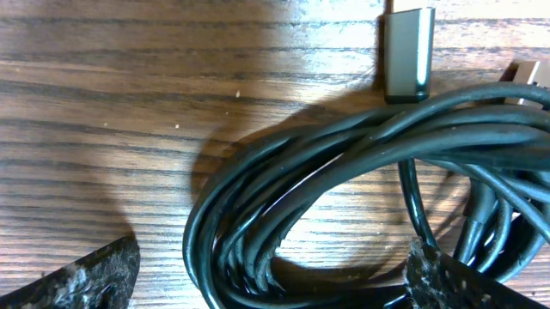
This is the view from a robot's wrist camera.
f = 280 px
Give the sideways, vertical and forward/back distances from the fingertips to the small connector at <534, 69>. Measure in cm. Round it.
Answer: 7 cm to the right, 6 cm up and 1 cm forward
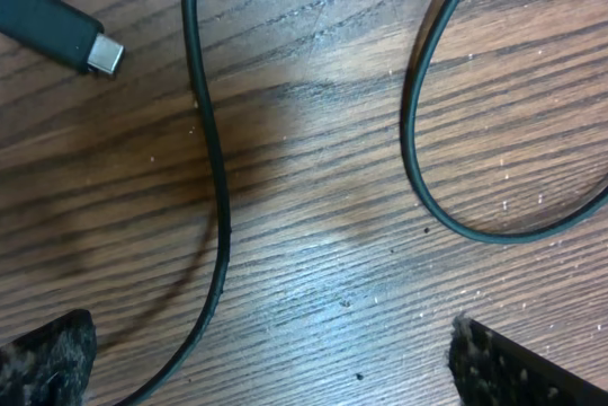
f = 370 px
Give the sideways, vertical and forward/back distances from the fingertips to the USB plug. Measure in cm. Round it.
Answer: 5 cm to the left, 7 cm up and 2 cm forward
